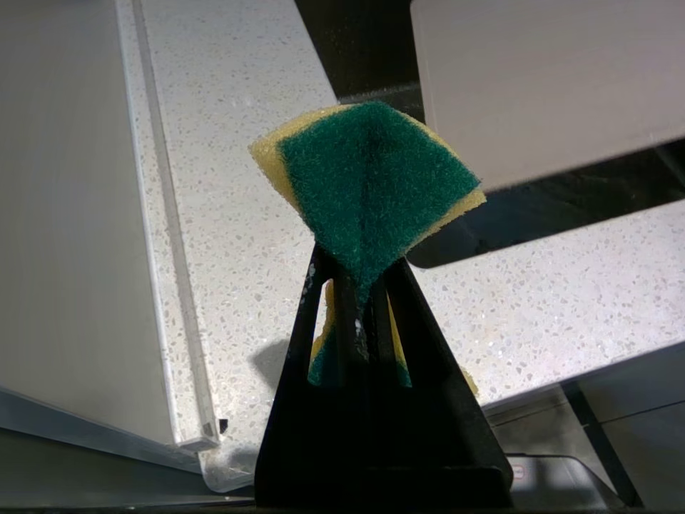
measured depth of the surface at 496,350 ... 305mm
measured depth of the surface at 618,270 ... 332mm
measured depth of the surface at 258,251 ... 340mm
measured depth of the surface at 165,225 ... 341mm
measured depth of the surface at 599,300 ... 322mm
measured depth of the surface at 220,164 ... 376mm
